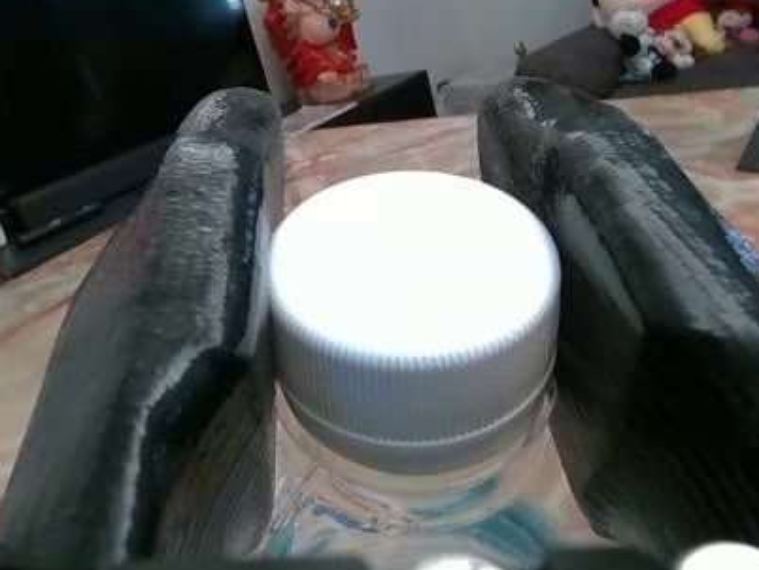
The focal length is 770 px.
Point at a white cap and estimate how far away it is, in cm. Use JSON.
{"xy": [416, 280], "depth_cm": 6.6}
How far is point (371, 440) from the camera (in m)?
0.064
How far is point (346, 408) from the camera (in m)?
0.063
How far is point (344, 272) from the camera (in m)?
0.067
